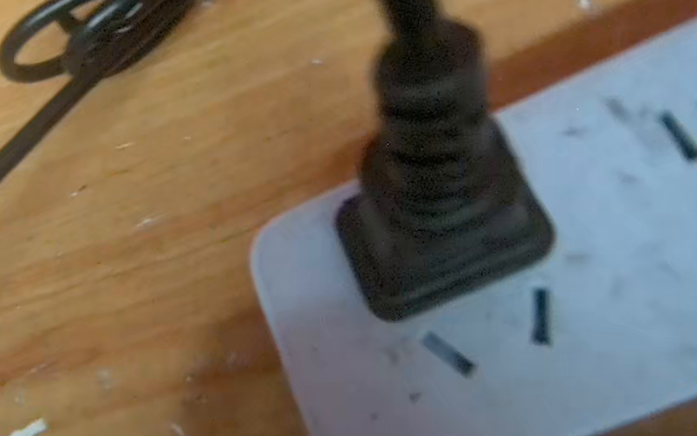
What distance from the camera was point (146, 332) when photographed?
0.125 metres

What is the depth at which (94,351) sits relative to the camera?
125 millimetres

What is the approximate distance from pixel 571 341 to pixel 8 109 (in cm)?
14.4

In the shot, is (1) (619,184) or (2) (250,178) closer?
(1) (619,184)

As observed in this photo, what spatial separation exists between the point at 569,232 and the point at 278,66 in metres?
0.076

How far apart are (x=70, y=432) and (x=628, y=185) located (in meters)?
0.113

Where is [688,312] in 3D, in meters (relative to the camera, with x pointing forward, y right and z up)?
(0.096, 0.044, -0.011)

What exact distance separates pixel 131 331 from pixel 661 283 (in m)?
0.096

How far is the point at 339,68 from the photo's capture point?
14.1 centimetres

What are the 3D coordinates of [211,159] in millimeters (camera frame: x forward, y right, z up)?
(137, -34, 13)

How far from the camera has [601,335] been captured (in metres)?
0.094

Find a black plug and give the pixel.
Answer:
(443,235)

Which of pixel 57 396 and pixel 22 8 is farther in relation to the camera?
pixel 22 8

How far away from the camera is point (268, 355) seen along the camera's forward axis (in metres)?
0.122

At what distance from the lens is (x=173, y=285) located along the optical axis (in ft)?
0.420

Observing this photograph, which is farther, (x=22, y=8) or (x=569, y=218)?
(x=22, y=8)

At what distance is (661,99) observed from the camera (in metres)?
0.105

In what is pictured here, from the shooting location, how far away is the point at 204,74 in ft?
0.474
